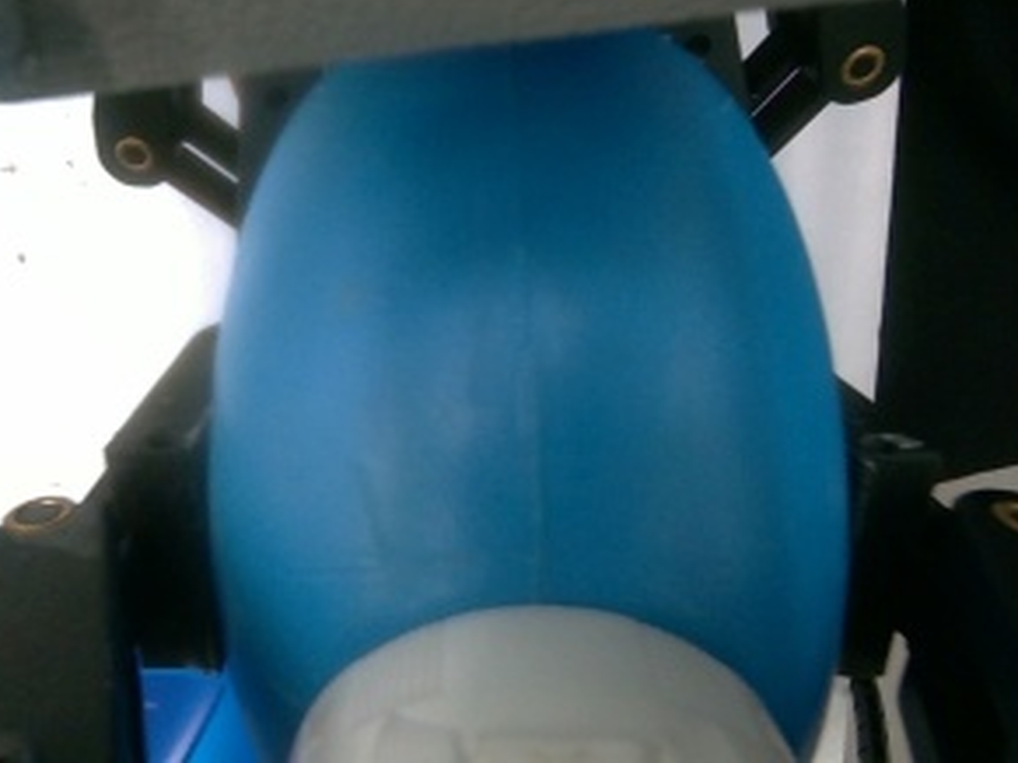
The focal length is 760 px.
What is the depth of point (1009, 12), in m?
0.291
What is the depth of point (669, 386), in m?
0.064
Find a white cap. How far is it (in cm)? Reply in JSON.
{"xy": [536, 684], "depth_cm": 5.5}
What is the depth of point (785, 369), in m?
0.067
